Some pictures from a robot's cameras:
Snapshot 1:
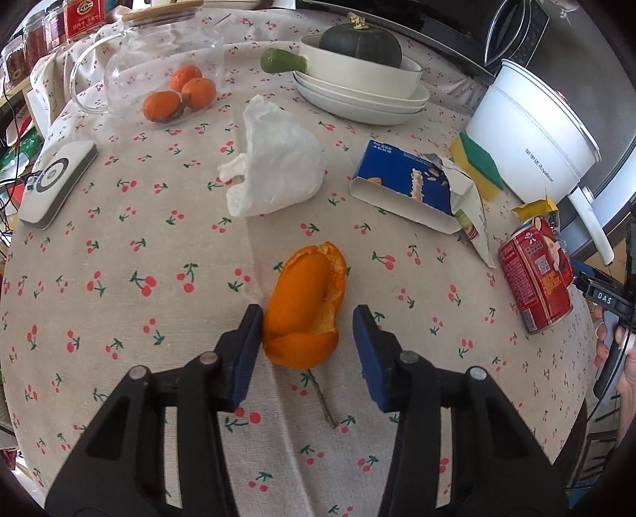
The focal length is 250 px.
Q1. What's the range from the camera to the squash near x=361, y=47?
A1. Roughly 185 millimetres.

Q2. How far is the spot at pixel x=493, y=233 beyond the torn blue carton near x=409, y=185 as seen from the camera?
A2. Roughly 30 millimetres.

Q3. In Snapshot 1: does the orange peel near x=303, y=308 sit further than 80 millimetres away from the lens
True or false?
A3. True.

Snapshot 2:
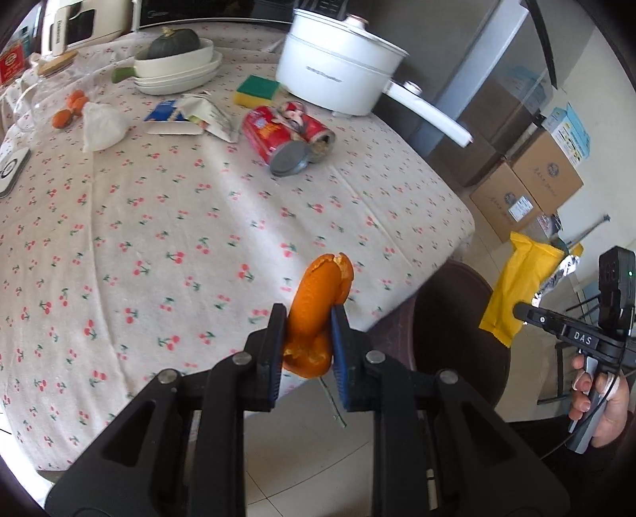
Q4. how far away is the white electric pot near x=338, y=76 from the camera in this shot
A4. Roughly 331 millimetres.

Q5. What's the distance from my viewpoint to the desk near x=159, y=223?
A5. Roughly 204 millimetres.

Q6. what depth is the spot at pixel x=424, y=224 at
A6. Roughly 307 millimetres.

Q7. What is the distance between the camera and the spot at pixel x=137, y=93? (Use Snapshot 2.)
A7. Roughly 287 millimetres.

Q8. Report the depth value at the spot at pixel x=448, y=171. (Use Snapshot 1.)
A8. Roughly 144 millimetres.

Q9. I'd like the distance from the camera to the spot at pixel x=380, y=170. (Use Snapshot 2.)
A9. Roughly 344 millimetres.

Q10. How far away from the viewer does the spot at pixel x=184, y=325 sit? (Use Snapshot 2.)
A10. Roughly 169 millimetres.

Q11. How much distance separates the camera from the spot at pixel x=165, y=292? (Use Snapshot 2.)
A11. Roughly 177 millimetres.

